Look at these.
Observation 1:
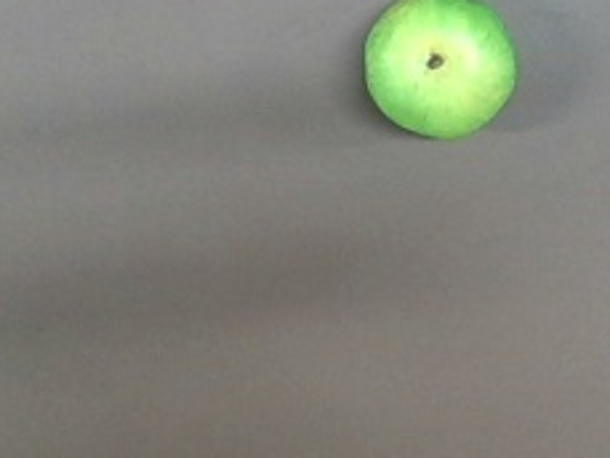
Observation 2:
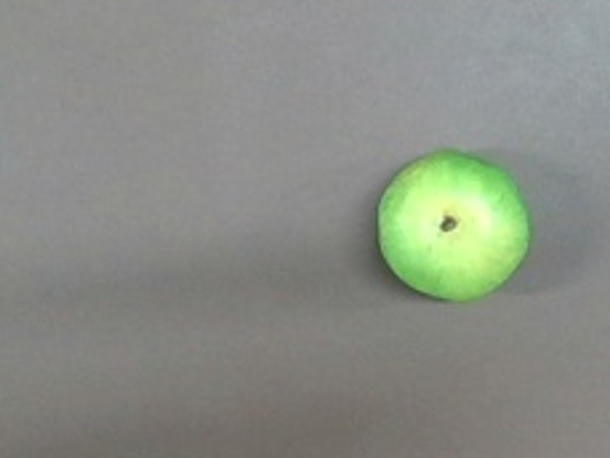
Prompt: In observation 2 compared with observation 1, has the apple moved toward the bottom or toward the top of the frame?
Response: toward the bottom

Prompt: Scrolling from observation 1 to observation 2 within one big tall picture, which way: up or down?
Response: up

